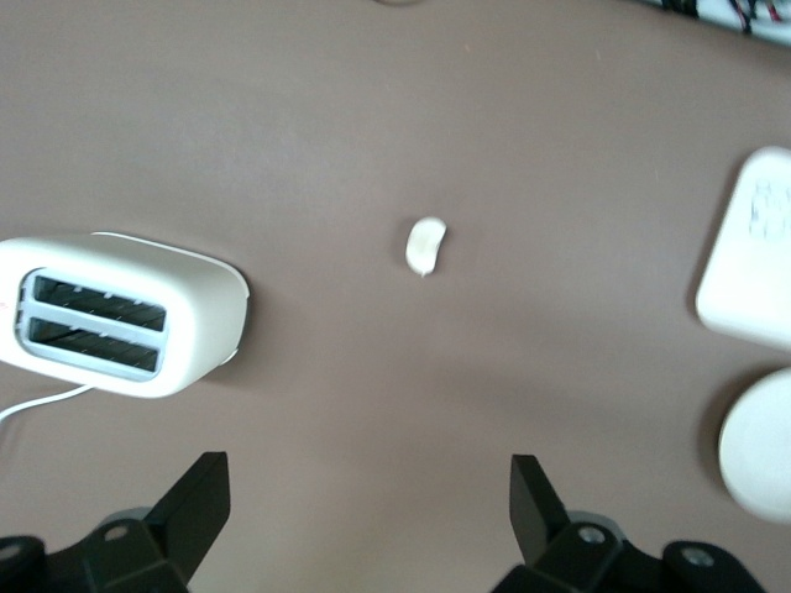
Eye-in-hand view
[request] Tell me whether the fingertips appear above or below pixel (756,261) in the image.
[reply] Below
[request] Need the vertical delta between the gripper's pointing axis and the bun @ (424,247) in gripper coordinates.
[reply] Up 9 centimetres
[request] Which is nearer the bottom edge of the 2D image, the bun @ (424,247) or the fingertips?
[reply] The fingertips
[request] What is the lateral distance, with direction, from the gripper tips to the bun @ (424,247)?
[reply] Right 4 centimetres
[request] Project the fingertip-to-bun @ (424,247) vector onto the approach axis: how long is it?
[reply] Approx. 43 centimetres
